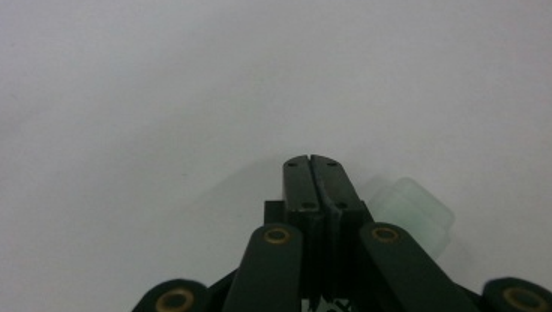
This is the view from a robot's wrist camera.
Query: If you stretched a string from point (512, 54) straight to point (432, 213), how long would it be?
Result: 83 mm
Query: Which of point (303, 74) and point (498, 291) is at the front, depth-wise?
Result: Point (498, 291)
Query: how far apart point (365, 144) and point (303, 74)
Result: 38 mm
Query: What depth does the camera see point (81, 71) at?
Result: 133 mm
